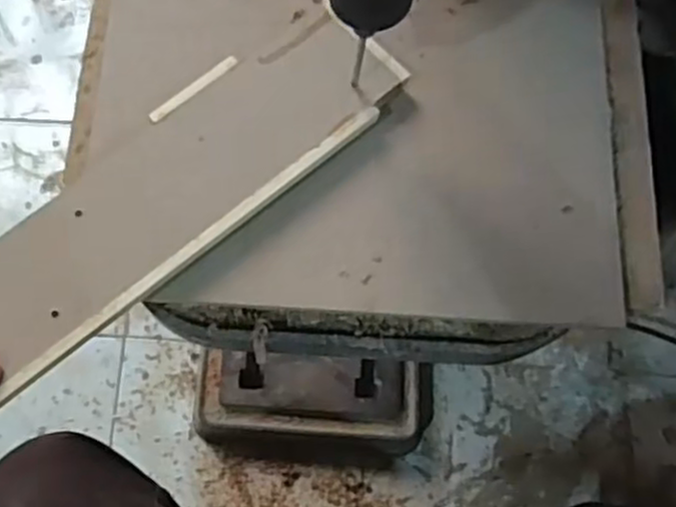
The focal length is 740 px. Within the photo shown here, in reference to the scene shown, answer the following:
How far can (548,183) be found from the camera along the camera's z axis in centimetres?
40.7

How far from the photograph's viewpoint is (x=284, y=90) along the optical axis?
400mm

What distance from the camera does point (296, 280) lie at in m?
0.379

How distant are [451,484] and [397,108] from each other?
22.56 inches

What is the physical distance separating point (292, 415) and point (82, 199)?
0.512 m

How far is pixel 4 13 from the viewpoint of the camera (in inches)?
41.53

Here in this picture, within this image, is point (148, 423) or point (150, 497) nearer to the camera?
point (150, 497)

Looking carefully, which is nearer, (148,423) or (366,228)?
(366,228)

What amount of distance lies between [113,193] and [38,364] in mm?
96

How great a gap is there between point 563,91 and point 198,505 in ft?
2.025

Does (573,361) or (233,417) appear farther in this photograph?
(573,361)

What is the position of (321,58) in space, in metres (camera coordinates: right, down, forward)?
(-0.010, -0.104, 0.406)

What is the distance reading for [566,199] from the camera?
1.330 ft

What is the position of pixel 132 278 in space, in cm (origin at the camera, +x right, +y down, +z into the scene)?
(-10.4, 1.2, 36.0)

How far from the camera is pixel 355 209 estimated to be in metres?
0.396

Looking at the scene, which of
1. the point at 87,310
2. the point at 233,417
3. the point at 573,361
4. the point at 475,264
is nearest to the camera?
the point at 87,310

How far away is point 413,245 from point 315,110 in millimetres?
87

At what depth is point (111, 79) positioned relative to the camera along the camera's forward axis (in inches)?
16.00

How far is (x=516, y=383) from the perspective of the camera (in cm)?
91.4

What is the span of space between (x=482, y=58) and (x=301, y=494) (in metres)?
0.576

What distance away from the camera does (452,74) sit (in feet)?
1.398

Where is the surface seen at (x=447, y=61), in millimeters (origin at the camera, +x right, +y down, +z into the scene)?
(58, -105, 429)

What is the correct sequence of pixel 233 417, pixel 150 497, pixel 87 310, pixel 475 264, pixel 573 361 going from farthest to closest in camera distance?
pixel 573 361, pixel 233 417, pixel 150 497, pixel 475 264, pixel 87 310
